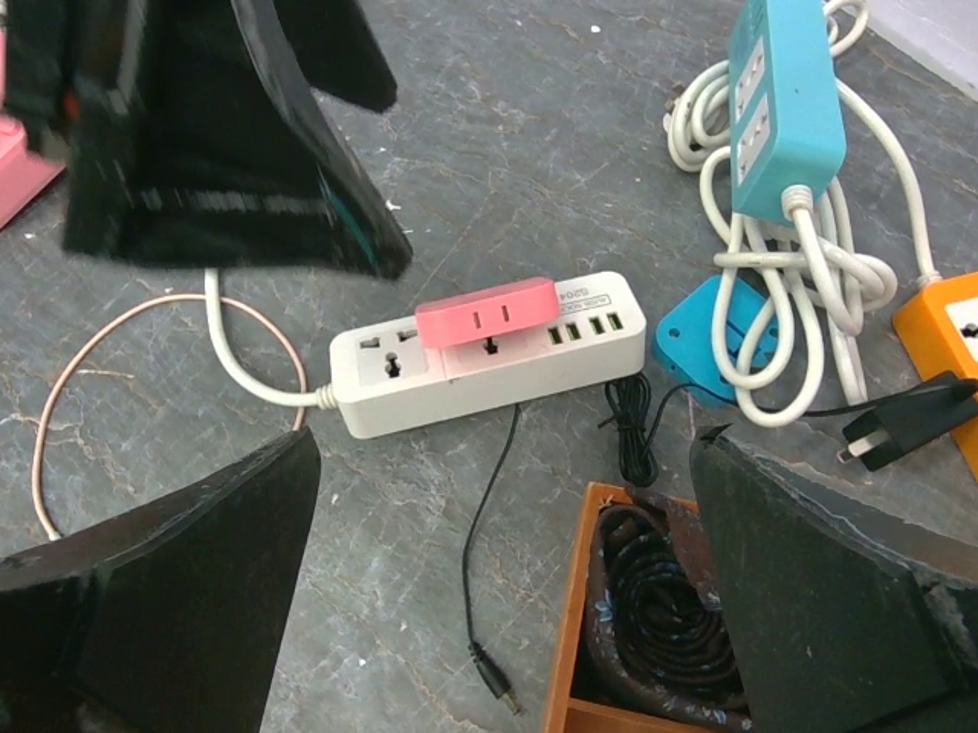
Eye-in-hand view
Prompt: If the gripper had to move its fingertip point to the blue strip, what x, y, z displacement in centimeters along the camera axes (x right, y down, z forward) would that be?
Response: 12.6, -14.2, 14.9

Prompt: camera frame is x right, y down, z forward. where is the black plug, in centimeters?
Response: 18.9, 2.2, 30.8

